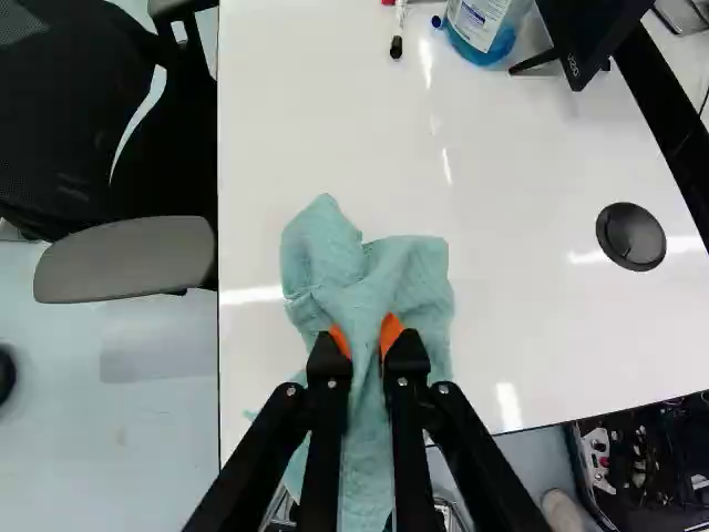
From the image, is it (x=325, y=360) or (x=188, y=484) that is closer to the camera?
(x=325, y=360)

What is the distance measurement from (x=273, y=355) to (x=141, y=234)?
20.9 centimetres

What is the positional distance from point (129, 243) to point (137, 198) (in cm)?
36.9

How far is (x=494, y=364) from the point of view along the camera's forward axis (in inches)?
11.16

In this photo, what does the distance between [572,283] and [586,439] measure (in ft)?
2.991

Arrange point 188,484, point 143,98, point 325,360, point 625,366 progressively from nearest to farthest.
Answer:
point 325,360 → point 625,366 → point 143,98 → point 188,484

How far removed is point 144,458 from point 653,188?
5.031 ft

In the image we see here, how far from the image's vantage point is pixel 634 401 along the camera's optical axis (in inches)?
10.71

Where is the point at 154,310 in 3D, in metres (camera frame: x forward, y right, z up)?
(1.048, -0.838, -0.136)

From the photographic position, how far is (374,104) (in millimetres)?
368

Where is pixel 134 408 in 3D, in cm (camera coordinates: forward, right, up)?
(97.5, -86.4, -49.4)

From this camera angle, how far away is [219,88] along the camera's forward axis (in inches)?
14.80

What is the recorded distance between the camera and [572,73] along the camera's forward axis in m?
0.317

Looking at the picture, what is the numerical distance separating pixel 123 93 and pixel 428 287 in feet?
2.452

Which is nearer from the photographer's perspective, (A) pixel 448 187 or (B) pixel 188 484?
(A) pixel 448 187

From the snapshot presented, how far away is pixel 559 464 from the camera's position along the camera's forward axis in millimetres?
914

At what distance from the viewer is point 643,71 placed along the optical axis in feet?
1.300

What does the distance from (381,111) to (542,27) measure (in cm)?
30.7

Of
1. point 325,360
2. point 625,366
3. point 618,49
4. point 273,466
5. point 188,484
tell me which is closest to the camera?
point 273,466

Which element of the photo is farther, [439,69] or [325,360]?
[439,69]

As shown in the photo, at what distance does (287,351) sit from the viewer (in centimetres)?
28.8

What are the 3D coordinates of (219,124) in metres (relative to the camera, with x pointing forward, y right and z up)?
(0.360, -0.199, 0.209)

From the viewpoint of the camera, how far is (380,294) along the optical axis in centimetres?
15.2
